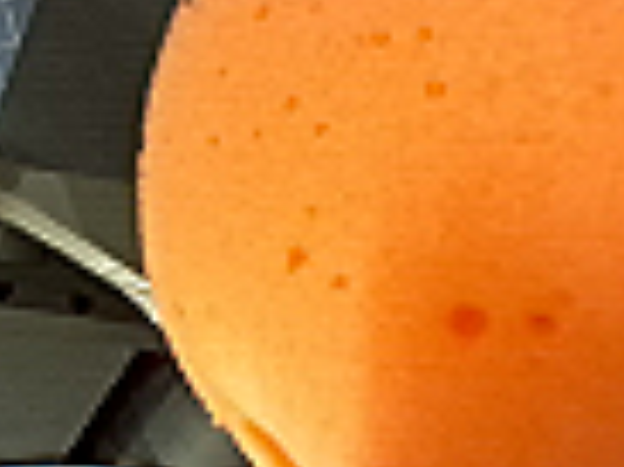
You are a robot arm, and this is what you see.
> The spot at x=140, y=401 is how far from the camera (centimetres)? Leave out the unit.
27.7
> Depth ordering question: the spot at x=78, y=44 in front of the spot at x=30, y=401 relative to the camera? Write 1 for yes and 0 for no.
0
> Identify the one closer to the camera: the spot at x=133, y=333 or the spot at x=51, y=463.
spot at x=133, y=333
> Guess how far the spot at x=3, y=264 is from the lens. (Unit: centimetres) Leave out the unit.
23.7
> How far from the camera would you say the spot at x=44, y=333 is (centimetres)? Leave out the unit.
23.5
